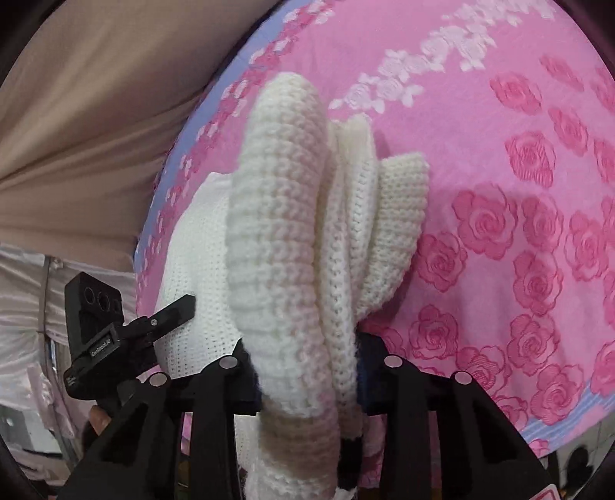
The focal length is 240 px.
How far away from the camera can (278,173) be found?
2.81 inches

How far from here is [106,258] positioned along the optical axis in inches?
27.93

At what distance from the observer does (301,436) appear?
73mm

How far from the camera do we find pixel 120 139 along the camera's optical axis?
0.464 meters

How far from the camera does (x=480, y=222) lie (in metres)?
0.098

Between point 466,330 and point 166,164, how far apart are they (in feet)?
2.813

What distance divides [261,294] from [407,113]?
14.5 centimetres

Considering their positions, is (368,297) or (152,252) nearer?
(368,297)

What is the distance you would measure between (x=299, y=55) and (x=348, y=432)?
14.00 inches

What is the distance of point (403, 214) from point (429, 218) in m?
0.024

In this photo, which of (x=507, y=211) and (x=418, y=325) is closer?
(x=507, y=211)

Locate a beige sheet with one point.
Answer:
(96, 115)

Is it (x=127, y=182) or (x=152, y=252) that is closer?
(x=152, y=252)

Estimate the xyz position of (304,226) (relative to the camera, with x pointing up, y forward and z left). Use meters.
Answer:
(0.011, 0.079, 0.001)

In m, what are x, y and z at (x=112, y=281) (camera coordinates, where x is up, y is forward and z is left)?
(-0.096, 0.734, 0.812)

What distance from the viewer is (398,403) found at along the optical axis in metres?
0.057

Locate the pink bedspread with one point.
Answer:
(519,192)

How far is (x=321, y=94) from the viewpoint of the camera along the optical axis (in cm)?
18.1

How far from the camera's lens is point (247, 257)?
0.238ft
